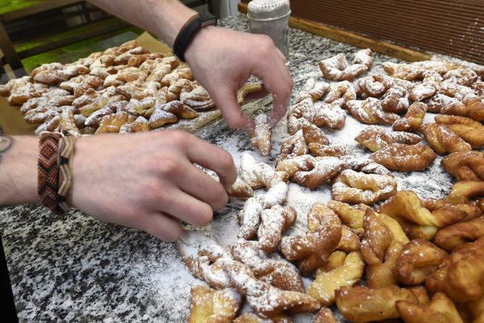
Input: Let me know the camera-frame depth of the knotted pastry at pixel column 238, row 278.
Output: Around 404 millimetres.
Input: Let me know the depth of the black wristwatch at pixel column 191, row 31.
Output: Around 538 millimetres.
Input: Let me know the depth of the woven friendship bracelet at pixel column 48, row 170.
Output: Around 409 millimetres.
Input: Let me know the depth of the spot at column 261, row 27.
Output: Around 729 millimetres.
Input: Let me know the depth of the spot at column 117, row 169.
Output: Around 403 millimetres.
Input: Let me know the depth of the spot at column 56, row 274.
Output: Around 463 millimetres.
